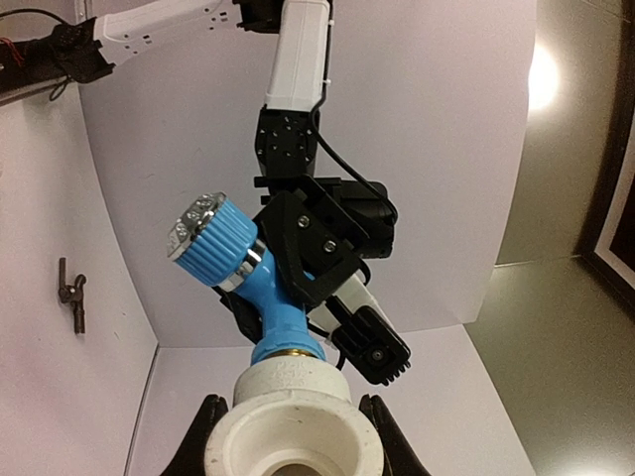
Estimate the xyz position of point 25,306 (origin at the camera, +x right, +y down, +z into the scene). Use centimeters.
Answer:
(-41.7, 10.0, 37.4)

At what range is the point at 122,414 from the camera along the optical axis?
24.02 inches

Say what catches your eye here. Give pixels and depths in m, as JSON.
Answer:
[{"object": "fitting", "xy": [291, 421], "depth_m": 0.070}, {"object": "faucet", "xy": [270, 307], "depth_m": 0.142}]

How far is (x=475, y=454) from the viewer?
622mm

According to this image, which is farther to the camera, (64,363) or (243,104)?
(243,104)

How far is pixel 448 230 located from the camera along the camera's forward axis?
0.800 m

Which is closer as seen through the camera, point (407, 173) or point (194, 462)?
point (194, 462)

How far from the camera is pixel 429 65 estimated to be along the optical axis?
594 mm

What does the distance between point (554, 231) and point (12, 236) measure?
5.845 ft

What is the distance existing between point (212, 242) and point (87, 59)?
1.312ft

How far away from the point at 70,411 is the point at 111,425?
15.1 centimetres

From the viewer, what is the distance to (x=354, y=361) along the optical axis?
21.8cm

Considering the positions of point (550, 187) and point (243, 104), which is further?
point (550, 187)

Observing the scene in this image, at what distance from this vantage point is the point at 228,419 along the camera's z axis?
6.9 cm

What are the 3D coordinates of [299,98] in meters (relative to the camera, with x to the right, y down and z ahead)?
(-0.010, -0.133, 0.306)

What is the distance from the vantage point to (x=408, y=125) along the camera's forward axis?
65.5 cm

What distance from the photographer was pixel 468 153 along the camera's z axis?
2.290 ft

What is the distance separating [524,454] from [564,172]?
1099mm
